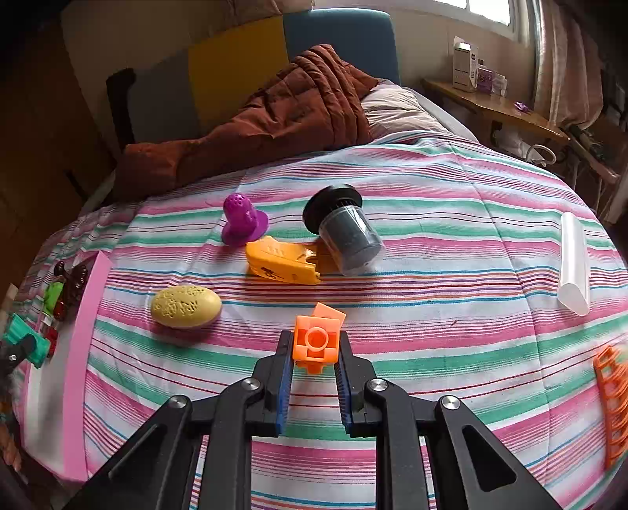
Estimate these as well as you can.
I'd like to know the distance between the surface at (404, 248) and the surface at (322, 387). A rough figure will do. 14 cm
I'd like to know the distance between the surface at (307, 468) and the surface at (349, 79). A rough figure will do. 57 cm
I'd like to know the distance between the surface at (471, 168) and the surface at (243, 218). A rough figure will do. 33 cm
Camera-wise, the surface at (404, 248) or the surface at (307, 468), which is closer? The surface at (307, 468)
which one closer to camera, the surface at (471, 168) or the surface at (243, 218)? The surface at (243, 218)
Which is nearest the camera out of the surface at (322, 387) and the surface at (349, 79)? The surface at (322, 387)
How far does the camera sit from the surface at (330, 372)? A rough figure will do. 16 cm
